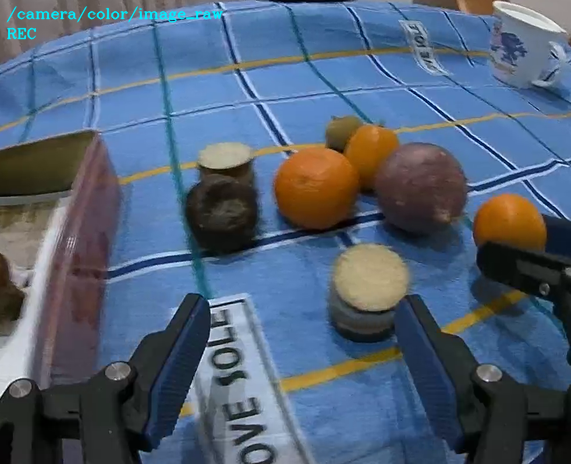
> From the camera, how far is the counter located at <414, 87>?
329 mm
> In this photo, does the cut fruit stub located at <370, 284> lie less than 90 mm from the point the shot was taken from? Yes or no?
no
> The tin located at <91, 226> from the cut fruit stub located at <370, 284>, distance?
134 mm
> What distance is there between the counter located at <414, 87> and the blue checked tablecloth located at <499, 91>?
119 mm
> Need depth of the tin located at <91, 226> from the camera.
160 mm
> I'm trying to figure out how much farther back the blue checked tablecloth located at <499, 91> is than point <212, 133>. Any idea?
76 mm
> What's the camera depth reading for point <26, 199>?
211 mm
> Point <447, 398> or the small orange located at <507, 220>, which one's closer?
point <447, 398>
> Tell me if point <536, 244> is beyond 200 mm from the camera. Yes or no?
no
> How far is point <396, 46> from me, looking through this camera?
375 mm
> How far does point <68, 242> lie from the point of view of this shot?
135 mm
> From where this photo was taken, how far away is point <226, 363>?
141 mm
